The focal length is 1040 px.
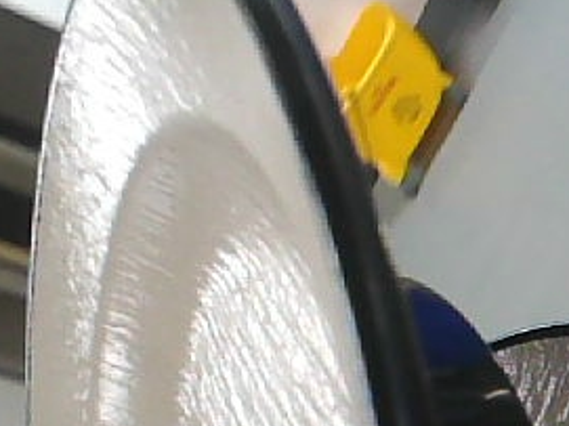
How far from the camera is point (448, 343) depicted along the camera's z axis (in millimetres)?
150

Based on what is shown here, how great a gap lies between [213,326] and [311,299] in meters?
0.04

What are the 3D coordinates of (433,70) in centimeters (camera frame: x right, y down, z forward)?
(36.3, -35.1, 254.3)

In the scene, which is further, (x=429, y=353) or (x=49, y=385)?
(x=49, y=385)

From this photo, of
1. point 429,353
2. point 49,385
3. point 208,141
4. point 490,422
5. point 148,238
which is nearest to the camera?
point 490,422

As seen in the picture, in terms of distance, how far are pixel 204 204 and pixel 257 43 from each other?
0.09 metres

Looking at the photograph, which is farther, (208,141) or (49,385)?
(49,385)

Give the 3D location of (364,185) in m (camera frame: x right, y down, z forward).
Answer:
(0.008, -0.003, 0.108)

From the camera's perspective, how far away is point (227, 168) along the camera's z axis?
0.19 meters

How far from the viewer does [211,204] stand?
20.0 cm

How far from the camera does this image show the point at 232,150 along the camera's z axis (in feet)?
0.61

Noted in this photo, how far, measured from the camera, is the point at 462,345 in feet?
0.49

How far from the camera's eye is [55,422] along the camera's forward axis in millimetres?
257

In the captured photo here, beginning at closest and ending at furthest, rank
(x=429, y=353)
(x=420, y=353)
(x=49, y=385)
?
(x=420, y=353) → (x=429, y=353) → (x=49, y=385)

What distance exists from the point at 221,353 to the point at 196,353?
0.040 feet

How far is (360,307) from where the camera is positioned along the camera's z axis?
3.99 inches

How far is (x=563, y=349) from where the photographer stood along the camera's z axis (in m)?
0.29

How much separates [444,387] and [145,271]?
4.06 inches

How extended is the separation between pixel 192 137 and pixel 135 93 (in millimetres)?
18

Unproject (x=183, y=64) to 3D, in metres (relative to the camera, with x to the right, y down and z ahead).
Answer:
(-0.017, -0.025, 0.182)

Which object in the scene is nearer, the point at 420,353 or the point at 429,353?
the point at 420,353

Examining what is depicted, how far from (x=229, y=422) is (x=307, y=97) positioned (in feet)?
0.35

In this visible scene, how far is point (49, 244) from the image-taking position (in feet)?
0.83
